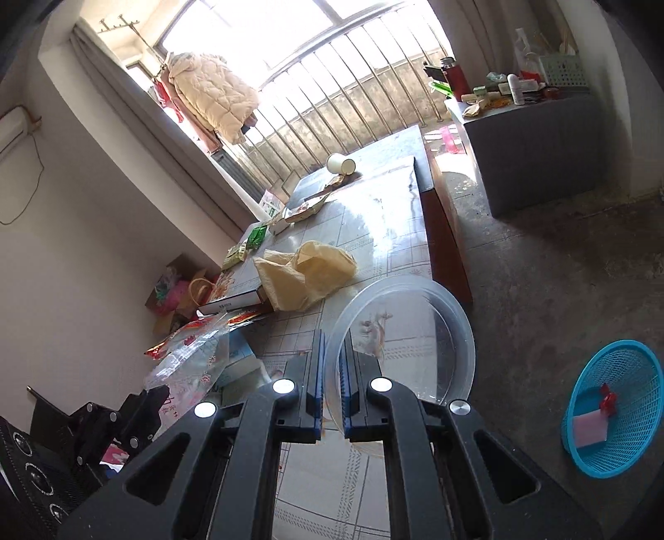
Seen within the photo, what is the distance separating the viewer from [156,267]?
1.556 m

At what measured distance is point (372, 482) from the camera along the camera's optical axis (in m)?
0.165

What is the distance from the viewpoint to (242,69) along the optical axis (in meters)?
1.602

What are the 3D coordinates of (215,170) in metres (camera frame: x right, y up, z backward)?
(-0.607, 0.551, -1.187)

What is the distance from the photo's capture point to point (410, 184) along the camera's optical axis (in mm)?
434

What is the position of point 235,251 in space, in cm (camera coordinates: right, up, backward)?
(-26.1, 6.6, -68.2)

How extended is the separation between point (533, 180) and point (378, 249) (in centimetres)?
79.1

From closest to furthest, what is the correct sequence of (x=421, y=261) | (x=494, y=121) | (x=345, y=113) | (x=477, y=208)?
1. (x=421, y=261)
2. (x=494, y=121)
3. (x=477, y=208)
4. (x=345, y=113)

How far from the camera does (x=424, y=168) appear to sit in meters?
0.530

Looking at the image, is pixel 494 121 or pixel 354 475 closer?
pixel 354 475

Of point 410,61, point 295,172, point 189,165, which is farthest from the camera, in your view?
point 295,172

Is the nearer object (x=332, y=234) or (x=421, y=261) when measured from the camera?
(x=421, y=261)

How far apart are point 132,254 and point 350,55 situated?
86.06 inches

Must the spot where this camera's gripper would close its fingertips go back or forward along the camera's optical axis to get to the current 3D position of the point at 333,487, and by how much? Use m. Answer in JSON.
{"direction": "forward", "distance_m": 0.050}

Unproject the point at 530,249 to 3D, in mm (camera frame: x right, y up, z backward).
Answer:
(678, 85, -667)

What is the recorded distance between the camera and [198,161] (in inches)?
45.34

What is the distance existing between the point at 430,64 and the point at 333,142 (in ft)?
3.886

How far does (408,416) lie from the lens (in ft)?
0.200

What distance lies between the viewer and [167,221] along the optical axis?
117.8cm

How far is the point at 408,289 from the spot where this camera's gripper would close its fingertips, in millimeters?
50

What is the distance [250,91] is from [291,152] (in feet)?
2.533

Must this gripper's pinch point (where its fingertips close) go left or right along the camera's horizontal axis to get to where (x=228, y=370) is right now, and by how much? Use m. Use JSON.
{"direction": "left", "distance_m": 0.140}

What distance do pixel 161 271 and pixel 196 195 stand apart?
0.673 m

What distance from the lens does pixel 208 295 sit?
1.329 m

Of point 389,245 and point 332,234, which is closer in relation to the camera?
point 389,245

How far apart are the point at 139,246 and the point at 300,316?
5.394 ft

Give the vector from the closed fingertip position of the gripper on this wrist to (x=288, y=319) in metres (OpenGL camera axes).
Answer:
(-0.065, -0.033, -0.259)
